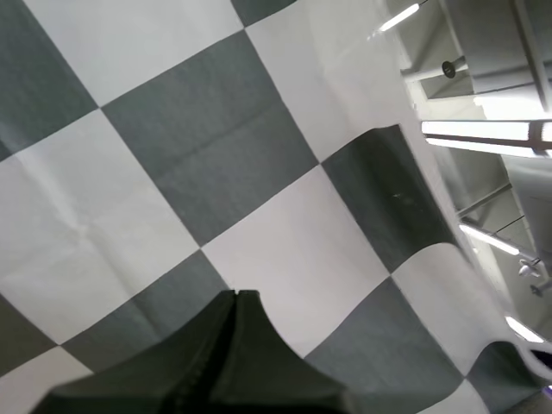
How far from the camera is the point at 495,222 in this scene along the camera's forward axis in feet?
8.117

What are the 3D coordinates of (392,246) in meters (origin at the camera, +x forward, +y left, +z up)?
(0.400, -0.138, -0.043)

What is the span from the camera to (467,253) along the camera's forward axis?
0.427 meters

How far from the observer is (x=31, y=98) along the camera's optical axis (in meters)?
0.280

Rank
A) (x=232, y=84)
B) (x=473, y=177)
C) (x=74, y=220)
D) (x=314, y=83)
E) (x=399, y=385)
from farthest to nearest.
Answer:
1. (x=473, y=177)
2. (x=399, y=385)
3. (x=314, y=83)
4. (x=232, y=84)
5. (x=74, y=220)

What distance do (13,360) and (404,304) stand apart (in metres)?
0.417

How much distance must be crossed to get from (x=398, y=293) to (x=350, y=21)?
316 millimetres

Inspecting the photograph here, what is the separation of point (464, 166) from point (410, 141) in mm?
2248

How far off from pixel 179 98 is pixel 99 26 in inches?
3.44

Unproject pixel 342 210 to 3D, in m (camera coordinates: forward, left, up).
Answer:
(0.384, -0.074, 0.000)

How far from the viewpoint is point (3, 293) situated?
29.4 centimetres

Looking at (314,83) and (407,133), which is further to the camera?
(407,133)

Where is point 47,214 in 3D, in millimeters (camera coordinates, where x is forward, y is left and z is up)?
(293, 205, -3)

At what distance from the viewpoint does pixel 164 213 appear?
0.323 metres

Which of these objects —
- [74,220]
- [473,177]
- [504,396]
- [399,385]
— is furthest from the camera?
[473,177]

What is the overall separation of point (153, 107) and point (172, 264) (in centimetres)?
15.0

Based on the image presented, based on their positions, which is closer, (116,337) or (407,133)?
(116,337)

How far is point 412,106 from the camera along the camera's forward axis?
40.5 cm

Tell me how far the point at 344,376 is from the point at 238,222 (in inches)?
8.36

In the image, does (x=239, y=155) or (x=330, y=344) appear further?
(x=330, y=344)

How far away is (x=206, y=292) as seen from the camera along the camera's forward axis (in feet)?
1.100

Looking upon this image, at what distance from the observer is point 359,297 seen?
1.264 feet

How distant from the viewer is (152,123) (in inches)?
12.27
